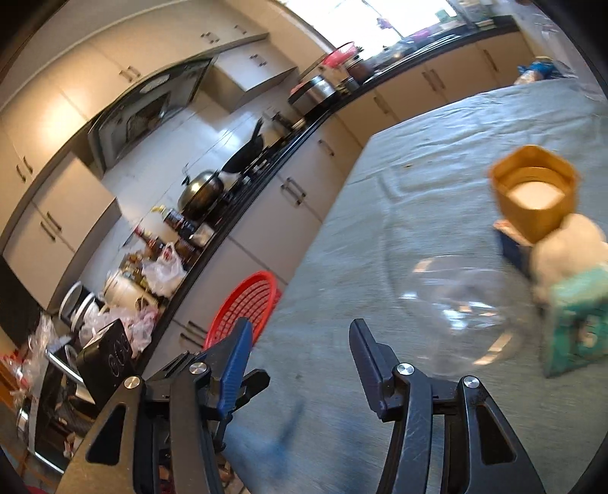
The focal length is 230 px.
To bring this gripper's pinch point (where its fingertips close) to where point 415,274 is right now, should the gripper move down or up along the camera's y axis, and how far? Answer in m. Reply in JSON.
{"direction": "up", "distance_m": 0.025}

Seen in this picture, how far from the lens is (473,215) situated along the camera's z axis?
0.588 ft

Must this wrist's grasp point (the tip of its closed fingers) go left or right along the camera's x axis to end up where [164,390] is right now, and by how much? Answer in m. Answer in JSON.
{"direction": "left", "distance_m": 0.052}

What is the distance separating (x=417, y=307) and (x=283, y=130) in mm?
1825

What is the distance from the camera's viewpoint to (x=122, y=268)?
86.4 centimetres

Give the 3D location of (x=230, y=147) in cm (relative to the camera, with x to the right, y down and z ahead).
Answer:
(-50.2, -82.5, 148.3)

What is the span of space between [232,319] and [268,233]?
22.97 inches

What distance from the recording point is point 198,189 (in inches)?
40.42

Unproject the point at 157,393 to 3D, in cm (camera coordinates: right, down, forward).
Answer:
(-5.3, 4.9, 6.5)

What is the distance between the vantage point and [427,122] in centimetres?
36.4

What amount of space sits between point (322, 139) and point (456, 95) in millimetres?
884

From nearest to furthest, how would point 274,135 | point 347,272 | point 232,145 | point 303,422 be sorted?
point 303,422, point 347,272, point 232,145, point 274,135

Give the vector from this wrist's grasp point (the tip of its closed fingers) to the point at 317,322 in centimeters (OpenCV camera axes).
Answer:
(1.9, 2.9, 11.9)

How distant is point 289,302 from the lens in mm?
308

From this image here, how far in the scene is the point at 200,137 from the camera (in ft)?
4.42

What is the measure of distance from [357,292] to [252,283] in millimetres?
276

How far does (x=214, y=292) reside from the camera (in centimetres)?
84.6

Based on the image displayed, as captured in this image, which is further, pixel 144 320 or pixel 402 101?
pixel 402 101

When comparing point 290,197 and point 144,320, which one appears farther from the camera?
point 290,197

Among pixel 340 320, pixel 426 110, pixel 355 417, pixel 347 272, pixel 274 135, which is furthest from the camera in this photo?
pixel 274 135

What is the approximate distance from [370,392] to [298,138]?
4.306 feet

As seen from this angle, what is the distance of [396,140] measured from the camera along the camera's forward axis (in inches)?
16.10

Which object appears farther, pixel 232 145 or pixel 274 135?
pixel 274 135

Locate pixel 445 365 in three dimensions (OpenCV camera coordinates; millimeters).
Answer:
(100, 71, 125)

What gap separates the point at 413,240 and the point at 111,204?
1.17 meters

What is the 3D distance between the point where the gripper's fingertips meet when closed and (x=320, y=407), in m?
0.10

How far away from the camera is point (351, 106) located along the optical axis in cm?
124.8
